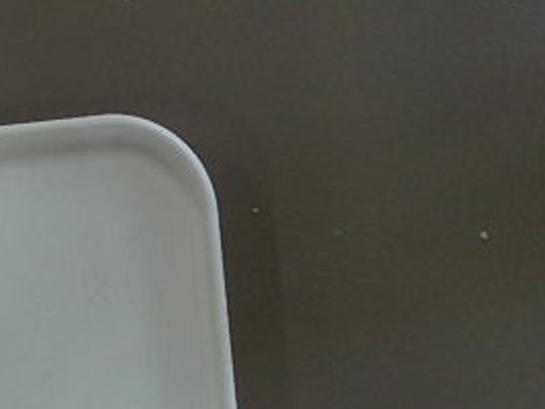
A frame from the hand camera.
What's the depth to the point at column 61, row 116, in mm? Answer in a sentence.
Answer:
The photo places the point at column 61, row 116 at a depth of 314 mm.
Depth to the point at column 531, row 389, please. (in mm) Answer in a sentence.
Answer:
In this image, the depth of the point at column 531, row 389 is roughly 312 mm.
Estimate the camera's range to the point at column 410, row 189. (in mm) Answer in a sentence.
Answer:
Measured from the camera, the point at column 410, row 189 is 310 mm away.
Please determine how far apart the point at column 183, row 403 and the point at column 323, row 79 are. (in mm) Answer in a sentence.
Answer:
Between the point at column 183, row 403 and the point at column 323, row 79, the distance is 117 mm.
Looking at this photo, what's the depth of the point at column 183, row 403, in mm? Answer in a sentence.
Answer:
As far as I can tell, the point at column 183, row 403 is 316 mm from the camera.
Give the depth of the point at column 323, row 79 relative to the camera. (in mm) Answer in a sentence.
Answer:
The camera sees the point at column 323, row 79 at a depth of 310 mm.
